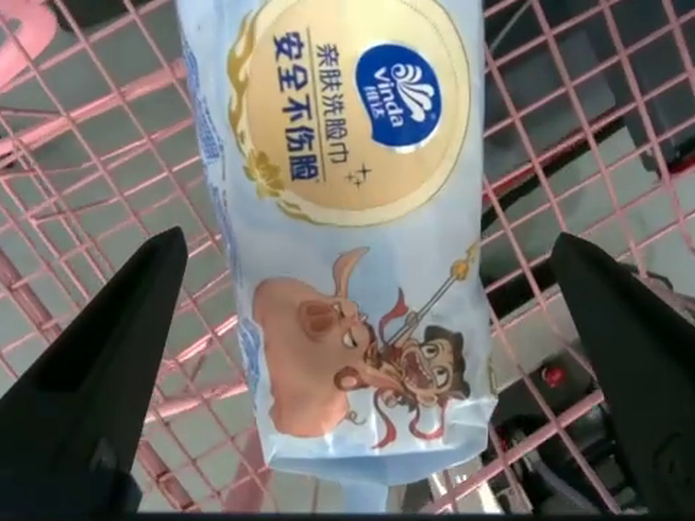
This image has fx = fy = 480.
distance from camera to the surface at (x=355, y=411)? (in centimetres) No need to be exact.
That's 12 cm.

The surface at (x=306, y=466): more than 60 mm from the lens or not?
yep

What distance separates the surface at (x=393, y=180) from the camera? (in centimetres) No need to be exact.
Around 11 cm.

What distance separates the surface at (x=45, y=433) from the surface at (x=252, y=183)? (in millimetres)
66 mm or so.

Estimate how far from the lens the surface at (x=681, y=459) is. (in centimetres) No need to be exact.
The camera is 8 cm from the surface at (x=681, y=459).

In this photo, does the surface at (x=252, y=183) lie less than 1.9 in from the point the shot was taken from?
nope

